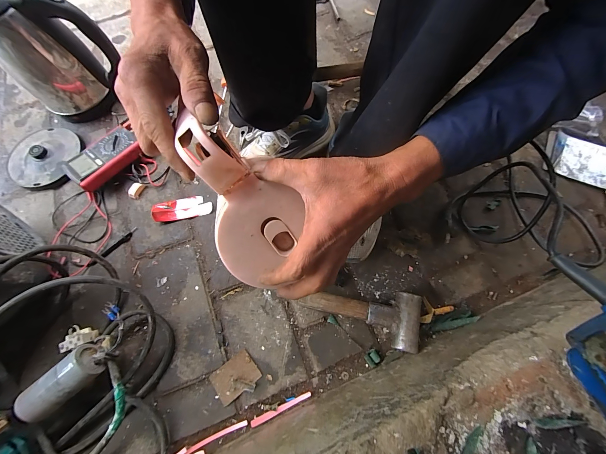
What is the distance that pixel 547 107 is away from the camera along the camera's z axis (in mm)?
213

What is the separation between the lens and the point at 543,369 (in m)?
0.285

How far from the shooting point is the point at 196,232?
1.676 feet

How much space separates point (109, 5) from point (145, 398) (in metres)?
1.052

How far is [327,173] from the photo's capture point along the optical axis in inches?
8.73

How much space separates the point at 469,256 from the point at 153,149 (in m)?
0.527

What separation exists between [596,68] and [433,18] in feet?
0.472

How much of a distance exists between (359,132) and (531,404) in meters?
0.348

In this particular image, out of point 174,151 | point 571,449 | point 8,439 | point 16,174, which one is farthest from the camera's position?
point 16,174

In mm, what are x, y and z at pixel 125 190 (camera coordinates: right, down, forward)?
(-374, -77, 544)

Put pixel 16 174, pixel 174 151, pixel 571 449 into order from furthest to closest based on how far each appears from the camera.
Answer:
1. pixel 16 174
2. pixel 571 449
3. pixel 174 151

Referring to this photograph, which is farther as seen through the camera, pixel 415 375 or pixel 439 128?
pixel 415 375

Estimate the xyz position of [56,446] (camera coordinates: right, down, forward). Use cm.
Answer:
(-37.0, 33.1, 38.9)

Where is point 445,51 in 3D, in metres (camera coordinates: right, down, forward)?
(0.103, -0.126, 0.186)

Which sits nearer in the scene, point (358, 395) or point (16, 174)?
point (358, 395)

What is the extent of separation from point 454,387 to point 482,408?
0.031m

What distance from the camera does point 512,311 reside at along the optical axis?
0.404 meters

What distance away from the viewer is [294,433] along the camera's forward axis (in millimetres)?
326

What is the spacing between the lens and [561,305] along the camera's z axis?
34.3cm

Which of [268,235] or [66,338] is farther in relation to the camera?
[66,338]

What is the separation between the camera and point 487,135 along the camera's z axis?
0.222 metres

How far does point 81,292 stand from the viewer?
478 mm

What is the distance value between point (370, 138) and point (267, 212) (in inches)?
5.43
